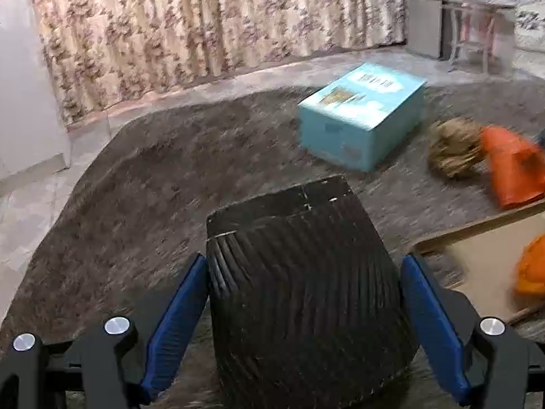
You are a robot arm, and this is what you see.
1. Give a pixel on the teal box, and its distance along the optical axis in mm. If something is missing from the image, reply "not visible".
(x=362, y=113), 269 mm
2. Point to the black ribbed bin, then give the depth in mm. If something is missing from the image, reply "not visible".
(x=304, y=308), 100 mm
